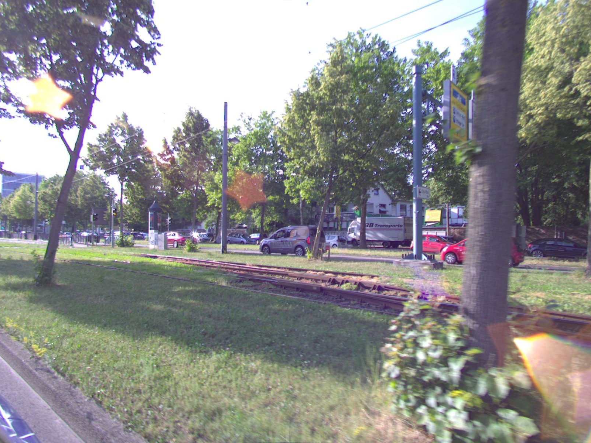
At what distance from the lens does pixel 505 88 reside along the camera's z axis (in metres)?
2.13

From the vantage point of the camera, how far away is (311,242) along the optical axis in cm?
2019

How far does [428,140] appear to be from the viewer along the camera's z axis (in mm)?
26817

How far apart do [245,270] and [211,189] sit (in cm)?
2866

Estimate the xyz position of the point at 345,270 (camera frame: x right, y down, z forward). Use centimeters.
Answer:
(180, 171, 1339)

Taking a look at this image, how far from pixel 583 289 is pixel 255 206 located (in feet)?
136

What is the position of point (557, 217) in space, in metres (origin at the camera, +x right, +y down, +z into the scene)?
(28.12, -0.35, 40.06)

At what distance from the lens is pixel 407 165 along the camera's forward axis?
26.3m

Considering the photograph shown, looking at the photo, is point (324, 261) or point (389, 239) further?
point (389, 239)

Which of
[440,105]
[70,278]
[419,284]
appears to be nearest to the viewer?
[440,105]

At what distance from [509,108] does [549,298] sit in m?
6.99

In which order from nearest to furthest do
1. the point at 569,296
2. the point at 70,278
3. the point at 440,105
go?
1. the point at 440,105
2. the point at 569,296
3. the point at 70,278

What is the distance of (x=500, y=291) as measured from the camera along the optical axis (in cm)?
807

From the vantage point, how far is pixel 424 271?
12455 mm

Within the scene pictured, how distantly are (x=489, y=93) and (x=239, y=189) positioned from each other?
35.6 meters

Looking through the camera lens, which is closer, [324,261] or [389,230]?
[324,261]

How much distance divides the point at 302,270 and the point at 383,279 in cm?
339

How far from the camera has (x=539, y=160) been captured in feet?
96.8

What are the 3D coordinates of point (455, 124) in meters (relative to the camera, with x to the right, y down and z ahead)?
(1.00, -0.59, 2.31)

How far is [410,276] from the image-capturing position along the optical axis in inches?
442

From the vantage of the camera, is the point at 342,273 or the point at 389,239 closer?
the point at 342,273

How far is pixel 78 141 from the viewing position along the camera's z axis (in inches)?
335

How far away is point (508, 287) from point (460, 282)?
42.9 inches
